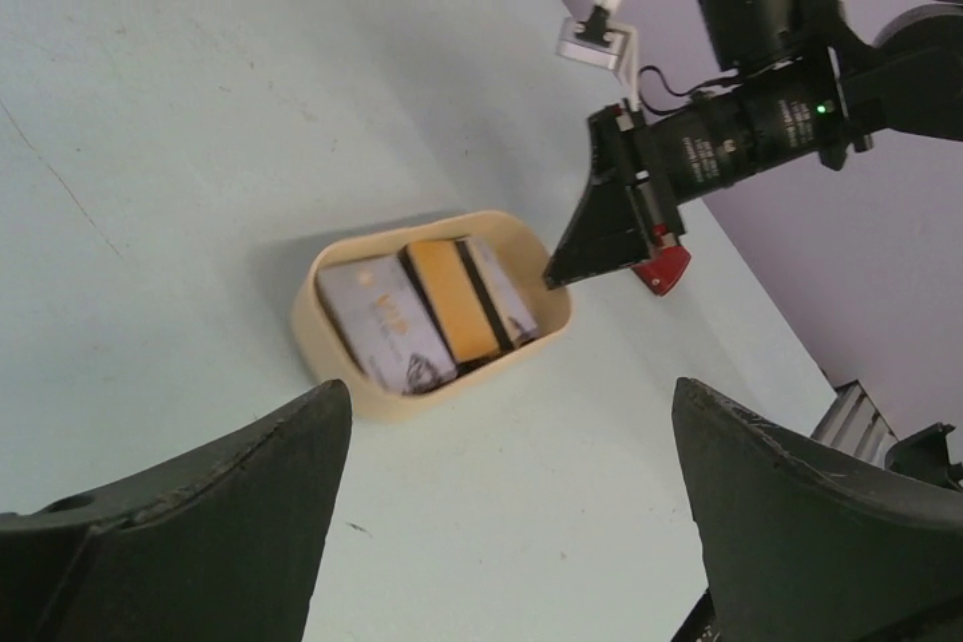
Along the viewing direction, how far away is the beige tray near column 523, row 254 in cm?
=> about 43.1cm
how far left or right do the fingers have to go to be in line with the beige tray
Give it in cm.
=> 0.8cm to the right
